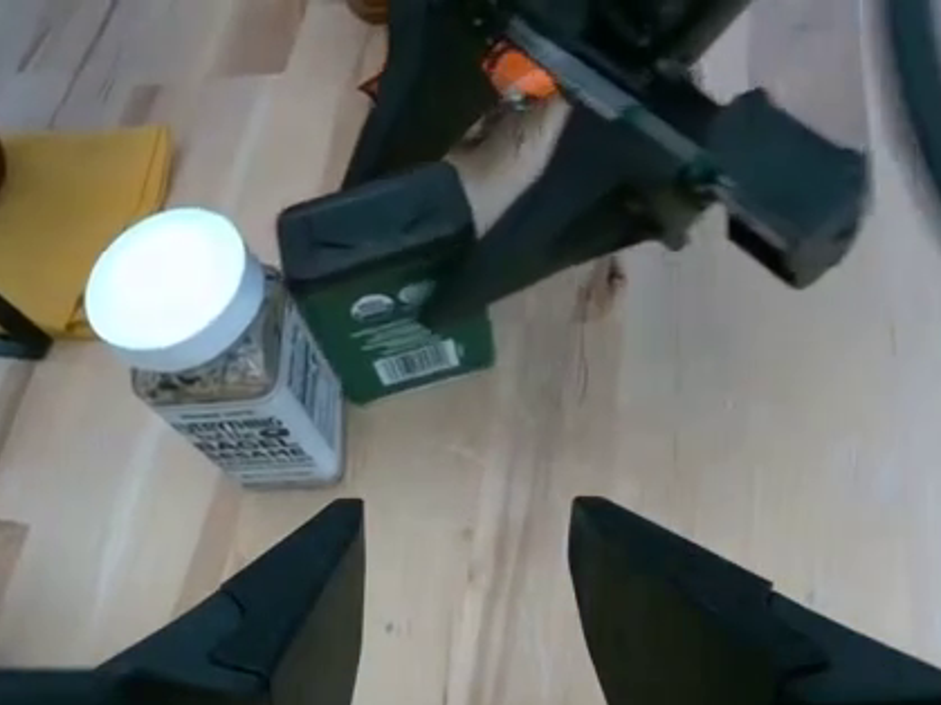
**open gripper how much for the white-lidded jar, in millimetres?**
49 millimetres

**Quick one: depth of the yellow cloth, in millimetres?**
359 millimetres

